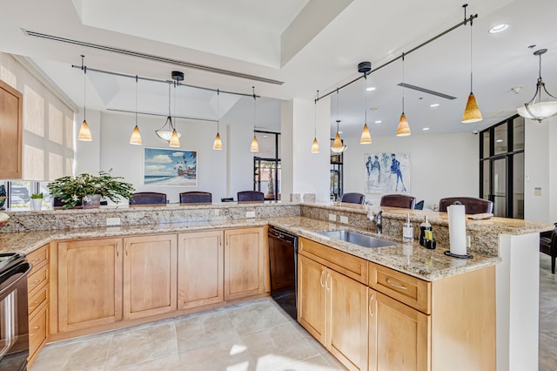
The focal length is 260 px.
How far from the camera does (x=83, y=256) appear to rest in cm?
225

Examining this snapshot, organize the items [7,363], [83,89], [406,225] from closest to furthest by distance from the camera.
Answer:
[7,363] → [406,225] → [83,89]

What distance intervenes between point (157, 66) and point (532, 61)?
15.4 ft

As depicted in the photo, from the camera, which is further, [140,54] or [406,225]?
[140,54]

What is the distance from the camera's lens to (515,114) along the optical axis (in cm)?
602

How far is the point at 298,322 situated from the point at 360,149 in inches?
307

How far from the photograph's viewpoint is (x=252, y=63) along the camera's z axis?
10.0 ft

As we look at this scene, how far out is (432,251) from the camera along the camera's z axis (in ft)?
5.72

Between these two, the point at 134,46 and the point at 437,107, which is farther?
the point at 437,107

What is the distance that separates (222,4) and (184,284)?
9.32 ft

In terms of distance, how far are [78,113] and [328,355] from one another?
684 cm

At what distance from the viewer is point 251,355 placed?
2.07m

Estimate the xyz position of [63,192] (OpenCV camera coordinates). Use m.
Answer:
(-2.13, 0.07, 2.61)

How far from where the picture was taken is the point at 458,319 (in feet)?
4.52

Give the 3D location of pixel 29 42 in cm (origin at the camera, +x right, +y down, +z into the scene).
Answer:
(-245, -141, 258)

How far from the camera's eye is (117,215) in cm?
270

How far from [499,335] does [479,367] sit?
226 mm

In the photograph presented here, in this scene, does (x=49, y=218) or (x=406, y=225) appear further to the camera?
(x=49, y=218)

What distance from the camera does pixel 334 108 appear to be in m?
5.64

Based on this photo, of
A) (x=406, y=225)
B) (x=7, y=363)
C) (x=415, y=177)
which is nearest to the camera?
(x=7, y=363)

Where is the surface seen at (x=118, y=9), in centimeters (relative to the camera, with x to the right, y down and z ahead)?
(-146, -161, 240)

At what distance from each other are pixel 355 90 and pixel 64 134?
226 inches

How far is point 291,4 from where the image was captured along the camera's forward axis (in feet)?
8.90
